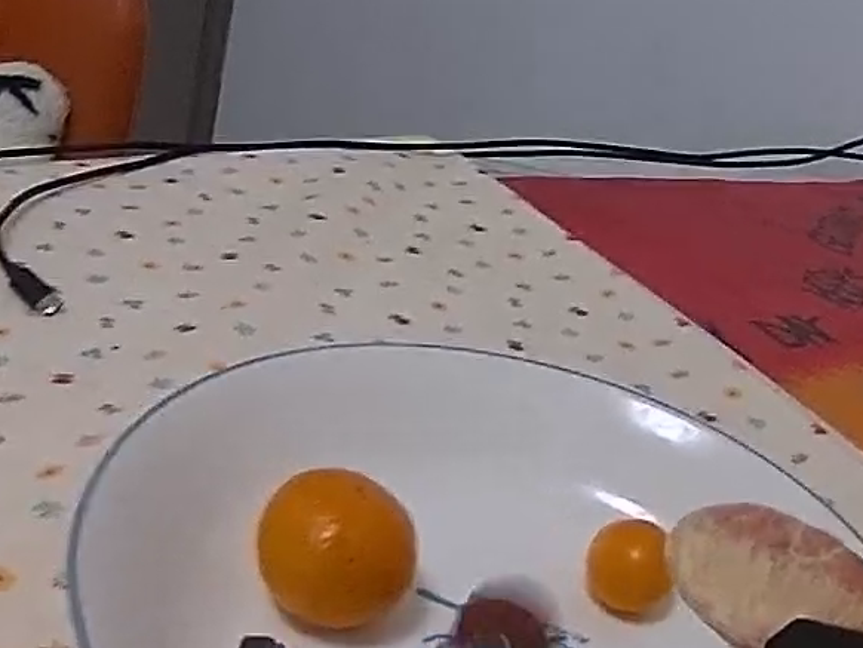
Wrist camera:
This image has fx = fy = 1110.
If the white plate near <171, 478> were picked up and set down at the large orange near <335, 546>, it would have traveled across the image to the right.
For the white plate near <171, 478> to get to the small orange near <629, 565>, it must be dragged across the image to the right.
